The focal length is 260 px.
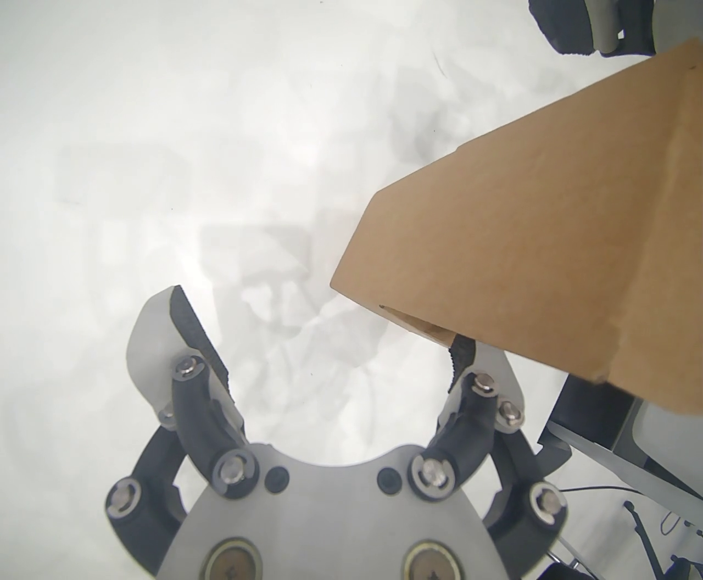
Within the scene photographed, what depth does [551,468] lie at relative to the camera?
66.7 centimetres

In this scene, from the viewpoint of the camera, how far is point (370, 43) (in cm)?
18.3

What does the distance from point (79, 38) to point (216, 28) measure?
0.266 ft

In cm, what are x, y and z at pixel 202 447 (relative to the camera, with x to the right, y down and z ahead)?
(-3.4, 3.9, 6.5)

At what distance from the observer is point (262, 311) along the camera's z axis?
18.1 cm

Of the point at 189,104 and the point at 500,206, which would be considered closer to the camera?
the point at 500,206

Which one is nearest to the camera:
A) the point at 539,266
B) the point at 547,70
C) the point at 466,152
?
the point at 539,266

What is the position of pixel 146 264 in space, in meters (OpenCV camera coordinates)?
(-0.117, -0.019, 0.158)

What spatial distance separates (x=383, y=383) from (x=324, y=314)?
0.255 ft

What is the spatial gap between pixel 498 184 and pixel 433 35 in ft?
0.68

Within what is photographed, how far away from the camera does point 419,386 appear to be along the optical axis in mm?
226

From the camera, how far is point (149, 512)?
60mm

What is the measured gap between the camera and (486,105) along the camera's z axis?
0.22 m

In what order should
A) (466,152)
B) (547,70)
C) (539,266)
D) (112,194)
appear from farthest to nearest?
1. (547,70)
2. (112,194)
3. (466,152)
4. (539,266)

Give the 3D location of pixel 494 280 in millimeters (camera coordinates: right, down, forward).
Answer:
(43, -4, 70)

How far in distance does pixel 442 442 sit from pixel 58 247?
215 mm

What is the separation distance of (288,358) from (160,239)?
0.11m

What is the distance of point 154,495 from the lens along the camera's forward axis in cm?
6.5

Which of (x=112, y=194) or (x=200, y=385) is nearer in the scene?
(x=200, y=385)

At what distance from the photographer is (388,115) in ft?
0.63

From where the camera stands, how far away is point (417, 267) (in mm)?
103

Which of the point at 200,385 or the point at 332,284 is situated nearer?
the point at 200,385

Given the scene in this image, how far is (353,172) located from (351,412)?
185mm
